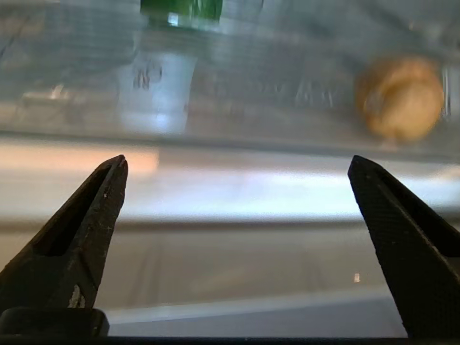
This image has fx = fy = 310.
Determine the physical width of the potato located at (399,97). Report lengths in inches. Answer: 2.9 in, roughly.
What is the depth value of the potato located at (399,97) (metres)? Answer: The depth is 0.245 m.
